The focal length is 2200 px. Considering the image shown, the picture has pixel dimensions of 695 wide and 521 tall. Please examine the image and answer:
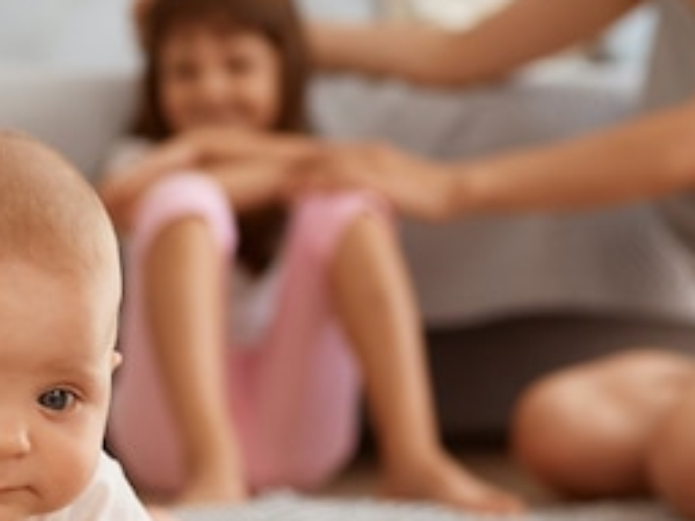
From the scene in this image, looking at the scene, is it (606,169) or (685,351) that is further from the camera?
(685,351)

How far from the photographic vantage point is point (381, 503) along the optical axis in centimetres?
189

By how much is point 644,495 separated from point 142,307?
20.1 inches

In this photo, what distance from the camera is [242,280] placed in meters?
2.16

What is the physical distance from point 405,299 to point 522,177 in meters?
0.16

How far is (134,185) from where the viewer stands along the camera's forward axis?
6.73 ft

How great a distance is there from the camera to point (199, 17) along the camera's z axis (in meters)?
2.21

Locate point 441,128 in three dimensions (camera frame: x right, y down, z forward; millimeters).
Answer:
(97, -137, 2287)

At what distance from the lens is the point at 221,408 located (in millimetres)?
1972

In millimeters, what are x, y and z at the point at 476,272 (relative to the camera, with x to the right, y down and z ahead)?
(134, 13, 2291)

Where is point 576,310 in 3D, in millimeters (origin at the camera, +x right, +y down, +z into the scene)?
(246, 54, 2371)

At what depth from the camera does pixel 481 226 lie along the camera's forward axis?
7.50ft

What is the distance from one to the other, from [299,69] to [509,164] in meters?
0.29

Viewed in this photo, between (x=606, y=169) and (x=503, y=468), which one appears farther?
(x=503, y=468)

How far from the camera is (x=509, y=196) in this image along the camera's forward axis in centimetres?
204

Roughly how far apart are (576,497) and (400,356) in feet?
0.72

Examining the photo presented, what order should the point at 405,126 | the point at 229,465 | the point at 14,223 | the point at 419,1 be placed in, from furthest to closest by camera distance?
1. the point at 419,1
2. the point at 405,126
3. the point at 229,465
4. the point at 14,223

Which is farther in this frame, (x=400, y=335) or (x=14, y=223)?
(x=400, y=335)

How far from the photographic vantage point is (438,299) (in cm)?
229

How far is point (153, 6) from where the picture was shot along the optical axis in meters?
2.26

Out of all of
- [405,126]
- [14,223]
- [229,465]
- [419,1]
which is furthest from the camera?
[419,1]

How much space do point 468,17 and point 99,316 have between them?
224 cm

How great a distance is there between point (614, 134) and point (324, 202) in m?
0.29
